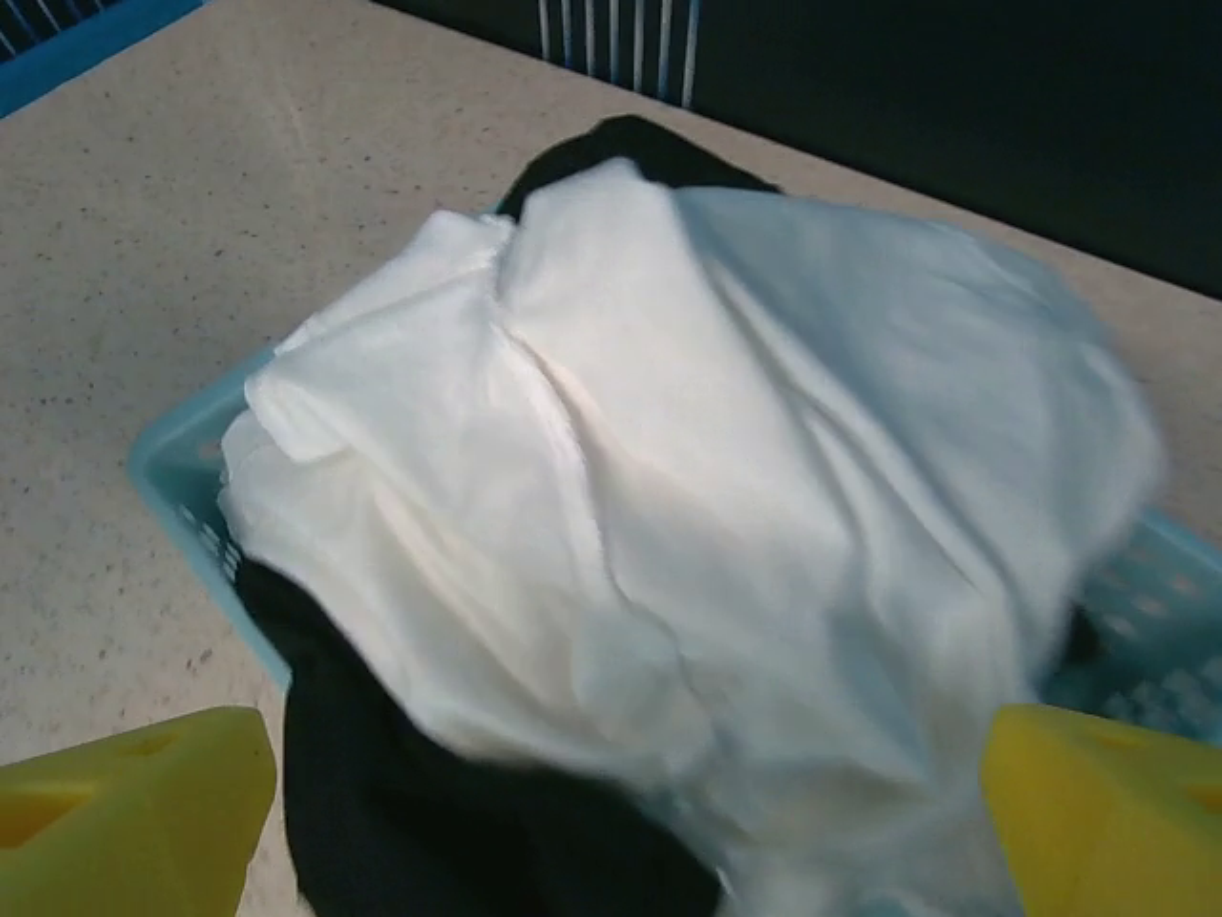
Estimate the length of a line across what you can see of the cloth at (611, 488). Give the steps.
True size ≈ 20.6 cm
Edges: (268, 368), (1059, 645)
Size in pixels = √((1059 − 268)² + (645 − 368)²) = 838 px
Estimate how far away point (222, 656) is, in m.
0.286
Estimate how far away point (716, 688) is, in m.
0.159
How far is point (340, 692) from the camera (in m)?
0.182
